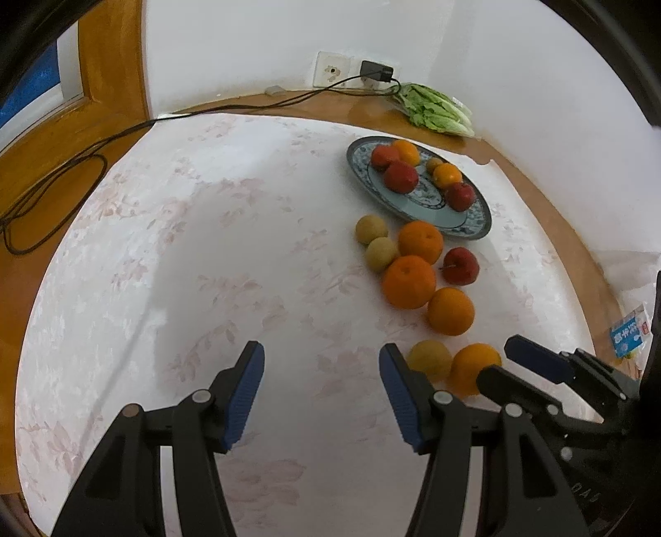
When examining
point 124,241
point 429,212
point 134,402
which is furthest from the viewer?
point 429,212

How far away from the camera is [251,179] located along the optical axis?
214mm

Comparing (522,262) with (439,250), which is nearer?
(439,250)

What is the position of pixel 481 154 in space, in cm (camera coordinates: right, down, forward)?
(36.5, -28.6, 43.1)

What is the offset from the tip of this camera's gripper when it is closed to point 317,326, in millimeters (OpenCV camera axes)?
(-1, -8, 20)

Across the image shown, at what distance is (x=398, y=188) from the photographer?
0.223 meters

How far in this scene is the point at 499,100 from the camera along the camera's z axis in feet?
1.357

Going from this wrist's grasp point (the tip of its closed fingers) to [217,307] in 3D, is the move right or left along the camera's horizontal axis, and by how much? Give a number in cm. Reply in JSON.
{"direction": "left", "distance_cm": 6.1}

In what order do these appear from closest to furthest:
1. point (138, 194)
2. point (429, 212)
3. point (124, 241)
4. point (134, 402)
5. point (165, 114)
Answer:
point (134, 402), point (124, 241), point (138, 194), point (429, 212), point (165, 114)

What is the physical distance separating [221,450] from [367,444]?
3.47 inches

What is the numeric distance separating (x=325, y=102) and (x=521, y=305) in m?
0.447

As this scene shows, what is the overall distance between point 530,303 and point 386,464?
22.2 cm

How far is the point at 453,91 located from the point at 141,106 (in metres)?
0.770

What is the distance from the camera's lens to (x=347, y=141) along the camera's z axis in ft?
0.958

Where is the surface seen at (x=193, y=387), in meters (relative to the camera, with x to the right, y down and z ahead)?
(-0.068, 0.057, 0.116)

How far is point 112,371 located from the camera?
0.352 feet

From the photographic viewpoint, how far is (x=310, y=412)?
123 millimetres

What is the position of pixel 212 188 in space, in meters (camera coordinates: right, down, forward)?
(-0.095, -0.082, 0.199)

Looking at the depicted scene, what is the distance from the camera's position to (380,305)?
0.166 meters

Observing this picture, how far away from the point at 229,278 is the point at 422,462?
168mm

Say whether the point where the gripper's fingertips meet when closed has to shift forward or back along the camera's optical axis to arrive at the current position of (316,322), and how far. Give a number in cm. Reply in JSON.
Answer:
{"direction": "forward", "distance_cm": 2.1}

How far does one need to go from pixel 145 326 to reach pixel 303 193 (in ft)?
0.539

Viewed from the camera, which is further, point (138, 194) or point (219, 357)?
point (138, 194)

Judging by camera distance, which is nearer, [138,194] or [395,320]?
[395,320]

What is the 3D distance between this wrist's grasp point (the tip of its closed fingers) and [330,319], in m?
0.028

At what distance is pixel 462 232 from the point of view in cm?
21.8

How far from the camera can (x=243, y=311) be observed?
14.6 centimetres
